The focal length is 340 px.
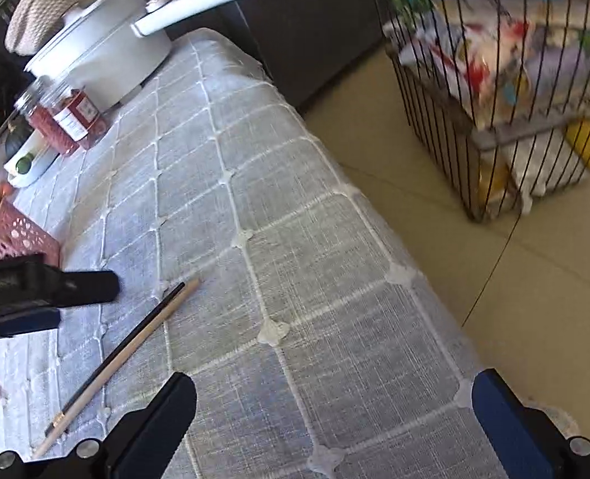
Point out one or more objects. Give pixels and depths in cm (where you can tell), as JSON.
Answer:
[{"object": "pink basket", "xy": [15, 238]}, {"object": "jars", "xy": [71, 115], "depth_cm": 39.9}]

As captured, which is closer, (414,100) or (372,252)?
(372,252)

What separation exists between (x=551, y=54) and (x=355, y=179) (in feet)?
1.44

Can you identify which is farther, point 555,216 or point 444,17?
point 555,216

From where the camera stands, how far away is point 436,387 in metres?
0.13

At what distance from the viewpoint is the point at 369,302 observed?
168 mm

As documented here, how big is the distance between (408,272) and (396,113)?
0.64m

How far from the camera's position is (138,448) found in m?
0.07

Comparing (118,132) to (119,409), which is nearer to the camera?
(119,409)

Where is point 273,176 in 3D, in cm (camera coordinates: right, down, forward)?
(-1.6, -4.6, 24.7)

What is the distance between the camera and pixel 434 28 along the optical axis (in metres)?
0.30

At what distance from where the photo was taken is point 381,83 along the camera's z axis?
78.7 cm

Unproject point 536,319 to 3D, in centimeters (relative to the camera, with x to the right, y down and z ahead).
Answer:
(35.4, 11.1, 40.4)

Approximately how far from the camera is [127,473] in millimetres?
60

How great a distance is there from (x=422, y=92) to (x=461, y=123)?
4.50 inches

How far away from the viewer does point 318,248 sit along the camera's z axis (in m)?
0.20

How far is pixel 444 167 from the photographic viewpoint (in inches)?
20.78

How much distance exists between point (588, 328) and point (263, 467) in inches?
19.88
